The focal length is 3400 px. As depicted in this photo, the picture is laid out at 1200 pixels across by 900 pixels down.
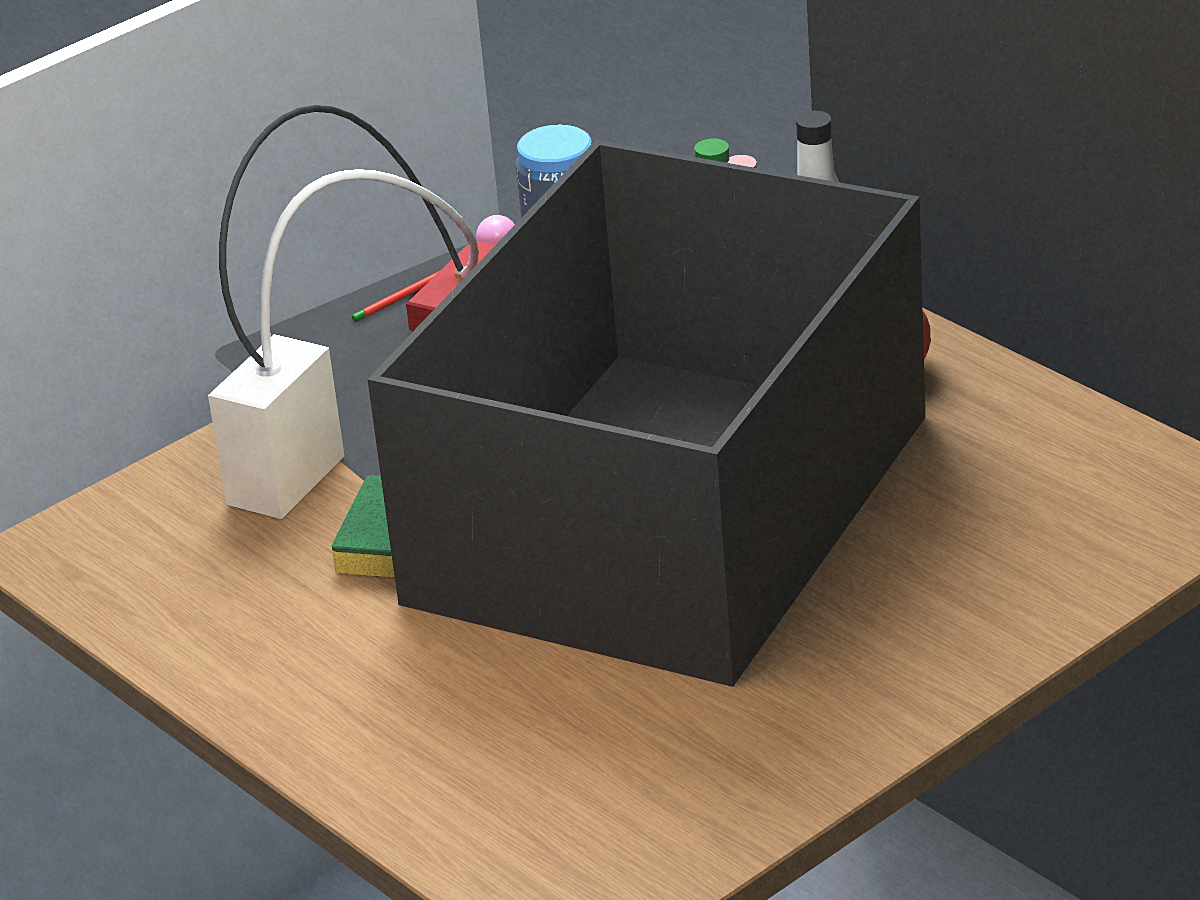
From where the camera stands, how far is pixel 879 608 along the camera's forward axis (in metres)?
2.719

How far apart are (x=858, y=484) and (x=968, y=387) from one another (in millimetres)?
205

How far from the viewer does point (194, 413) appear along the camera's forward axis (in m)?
3.397

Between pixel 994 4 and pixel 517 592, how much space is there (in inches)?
32.11

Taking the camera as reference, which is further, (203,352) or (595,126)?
(595,126)

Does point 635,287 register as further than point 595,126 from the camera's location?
No

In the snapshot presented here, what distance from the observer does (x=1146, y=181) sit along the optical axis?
10.168 feet

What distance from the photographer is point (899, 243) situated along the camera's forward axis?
2.793 metres

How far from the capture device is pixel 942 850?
3.746 metres

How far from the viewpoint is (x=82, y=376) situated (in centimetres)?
328.0

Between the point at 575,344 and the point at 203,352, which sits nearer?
the point at 575,344

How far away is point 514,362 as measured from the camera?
2861mm

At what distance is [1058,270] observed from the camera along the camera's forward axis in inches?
127.77

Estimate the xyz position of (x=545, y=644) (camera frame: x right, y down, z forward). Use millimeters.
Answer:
(-43, 155, 2714)

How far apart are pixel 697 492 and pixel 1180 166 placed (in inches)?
28.77

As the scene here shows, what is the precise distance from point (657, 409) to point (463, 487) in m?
0.353

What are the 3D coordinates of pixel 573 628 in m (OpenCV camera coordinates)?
(-0.021, 0.141, 2.695)
